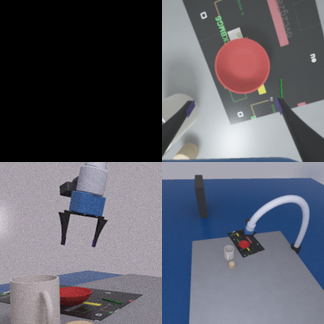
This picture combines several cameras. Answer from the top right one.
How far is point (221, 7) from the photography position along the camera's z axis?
0.752ft

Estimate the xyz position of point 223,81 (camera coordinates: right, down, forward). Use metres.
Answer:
(-0.035, 0.002, 0.231)

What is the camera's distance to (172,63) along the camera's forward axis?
262 millimetres

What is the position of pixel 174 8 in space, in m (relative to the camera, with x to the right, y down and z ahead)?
(-0.131, -0.140, 0.241)

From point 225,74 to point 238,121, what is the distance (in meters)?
0.11

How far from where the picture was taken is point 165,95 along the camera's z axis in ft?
0.91

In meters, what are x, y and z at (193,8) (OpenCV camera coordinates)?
(-0.094, -0.136, 0.235)

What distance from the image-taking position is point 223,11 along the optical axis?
23.0 centimetres

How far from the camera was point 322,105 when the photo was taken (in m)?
0.24

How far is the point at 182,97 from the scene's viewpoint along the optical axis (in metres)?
0.26

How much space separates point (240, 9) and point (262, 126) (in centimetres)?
23.7

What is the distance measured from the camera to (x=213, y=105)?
0.885 ft

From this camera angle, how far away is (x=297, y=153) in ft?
0.88

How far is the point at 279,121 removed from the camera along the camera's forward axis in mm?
259
